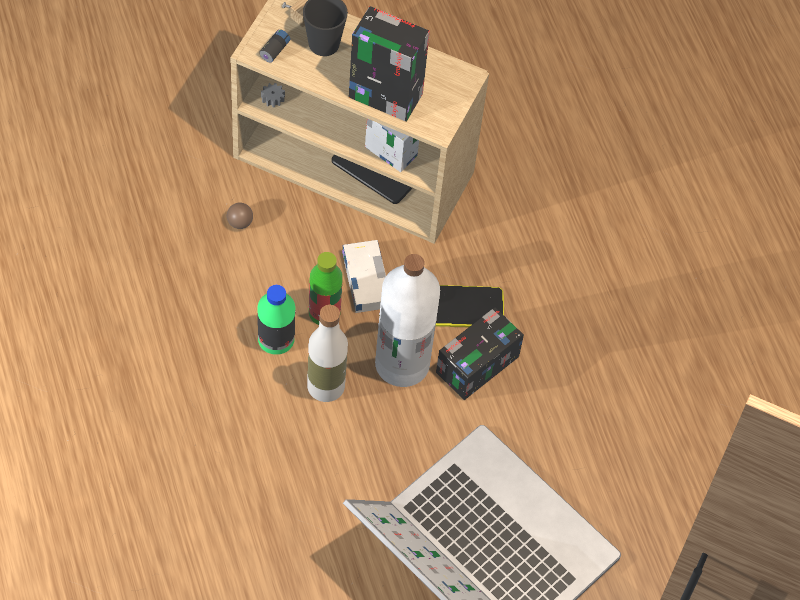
<question>Which is the more distant of the box @ (364,274) and the spot at (775,469)?</question>
<answer>The box @ (364,274)</answer>
<question>What depth would a depth sensor at the camera report for the bottle @ (276,321)?</question>
<answer>320 cm</answer>
<question>the depth at the laptop @ (489,529)?</question>
<answer>314 cm</answer>
<question>For this image, is the spot at (470,388) less than 600 cm away from the camera? Return a boolean.</question>
<answer>True</answer>
<question>Estimate depth: the spot at (8,366).</question>
<answer>325 cm</answer>
<question>Is the spot at (462,165) more distant from the camera than 200 cm? Return a boolean.</question>
<answer>True</answer>
<question>please estimate depth for the spot at (760,153)</question>
<answer>354 cm</answer>
<question>Checking: how far is the spot at (348,58) from my camera right now?</question>
<answer>324 cm</answer>
